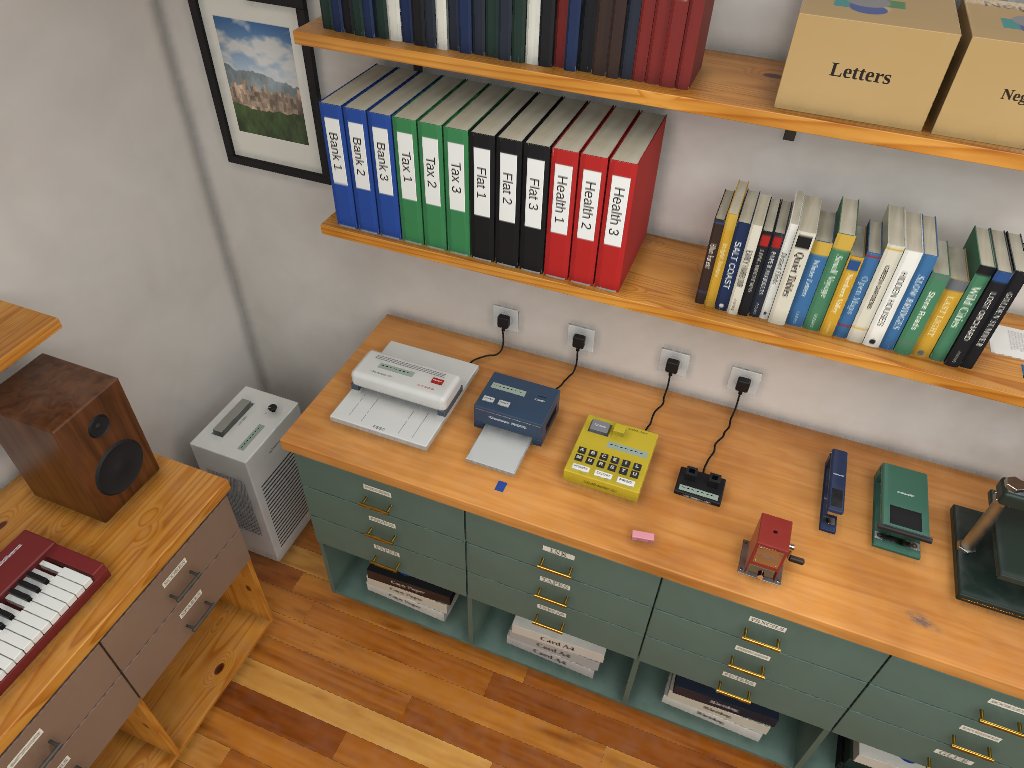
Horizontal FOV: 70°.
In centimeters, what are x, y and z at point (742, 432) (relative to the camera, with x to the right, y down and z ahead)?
(64.9, 13.6, 205.5)

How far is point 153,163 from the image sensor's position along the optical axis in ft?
6.953

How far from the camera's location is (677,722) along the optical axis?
2.235 m

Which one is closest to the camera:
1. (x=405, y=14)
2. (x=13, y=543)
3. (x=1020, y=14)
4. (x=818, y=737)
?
(x=1020, y=14)

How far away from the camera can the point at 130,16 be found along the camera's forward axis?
191.7cm

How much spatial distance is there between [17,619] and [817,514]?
1890mm

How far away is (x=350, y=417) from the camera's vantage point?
2.030 meters

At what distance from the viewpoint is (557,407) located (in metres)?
2.064

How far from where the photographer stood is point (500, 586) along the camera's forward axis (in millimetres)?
2068

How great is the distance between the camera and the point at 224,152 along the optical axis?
222.9cm

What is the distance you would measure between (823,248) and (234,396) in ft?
7.094

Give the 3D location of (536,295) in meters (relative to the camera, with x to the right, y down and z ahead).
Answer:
(0.072, -0.259, 2.135)

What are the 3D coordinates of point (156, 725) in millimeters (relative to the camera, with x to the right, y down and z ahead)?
(-975, 936, 2002)

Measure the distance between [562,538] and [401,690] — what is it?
96.2cm

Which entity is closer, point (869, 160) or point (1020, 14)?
point (1020, 14)

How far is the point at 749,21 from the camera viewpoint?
148.2 centimetres

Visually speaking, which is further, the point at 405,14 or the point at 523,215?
the point at 523,215

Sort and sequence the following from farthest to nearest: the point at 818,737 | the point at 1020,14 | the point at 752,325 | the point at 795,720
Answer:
the point at 795,720 > the point at 818,737 > the point at 752,325 > the point at 1020,14

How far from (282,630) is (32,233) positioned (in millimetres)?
1456

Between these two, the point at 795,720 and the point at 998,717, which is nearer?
the point at 998,717

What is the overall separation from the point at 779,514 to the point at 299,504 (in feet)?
5.624

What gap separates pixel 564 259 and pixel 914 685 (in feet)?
4.134

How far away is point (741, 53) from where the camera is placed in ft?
5.002
